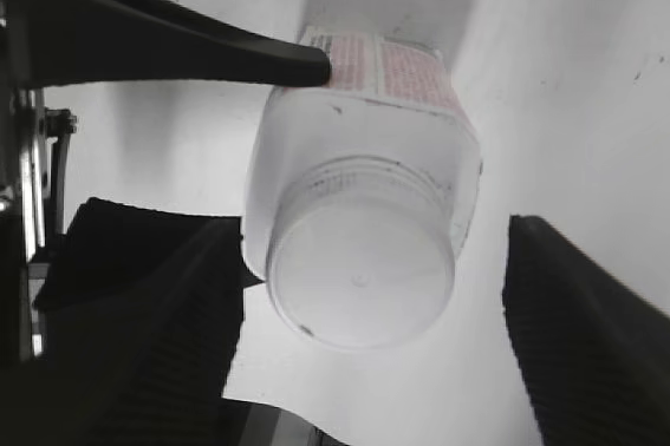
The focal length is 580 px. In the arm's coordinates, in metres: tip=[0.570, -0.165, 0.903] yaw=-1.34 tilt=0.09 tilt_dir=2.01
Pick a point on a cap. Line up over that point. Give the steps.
Cap: pixel (362, 280)
Spot straight below the gripper: (375, 263)
Error right in the image ≈ -0.002 m
Error up in the image ≈ -0.001 m
Image right, in the arm's axes = (cos(yaw), sin(yaw)) = (cos(-1.34), sin(-1.34)) = (0.229, -0.973)
Image up, in the arm's axes = (-sin(yaw), cos(yaw)) = (0.973, 0.229)
Move = error right * image right + error up * image up = -0.002 * (0.229, -0.973) + (-0.001) * (0.973, 0.229) = (-0.001, 0.002) m
Goal = tip + move = (0.570, -0.165) + (-0.001, 0.002) = (0.569, -0.163) m
Distance to move = sqrt((-0.001)^2 + 0.002^2) = 0.002 m
Already lined up (within 0.02 m)? 0.002 < 0.02, so yes
